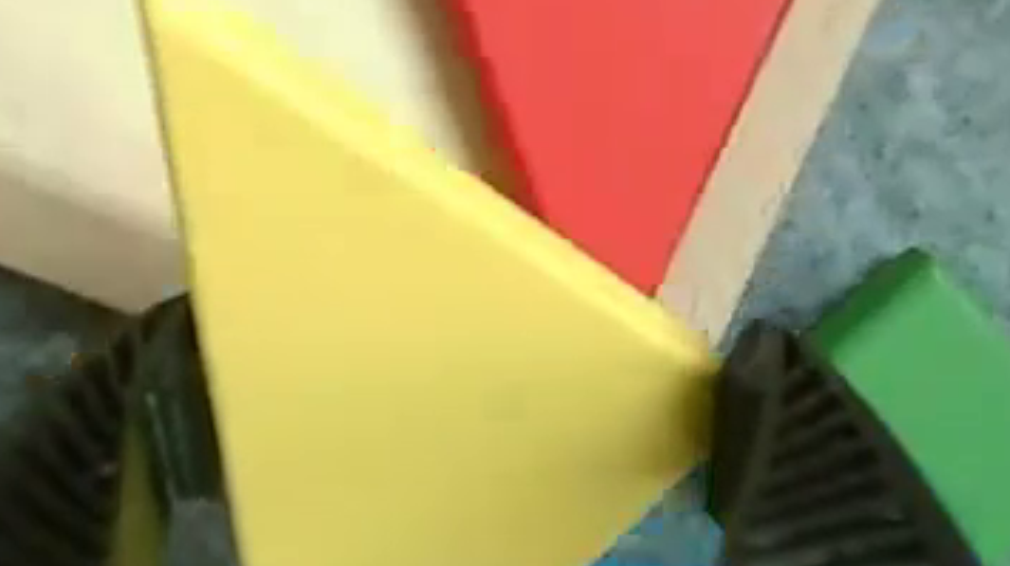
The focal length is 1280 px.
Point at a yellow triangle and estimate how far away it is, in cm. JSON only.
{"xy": [453, 408], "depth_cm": 11.0}
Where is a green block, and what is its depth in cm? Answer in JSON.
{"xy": [991, 436], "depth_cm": 15.1}
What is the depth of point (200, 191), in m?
0.097
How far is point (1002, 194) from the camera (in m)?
0.157
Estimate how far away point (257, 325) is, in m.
0.103
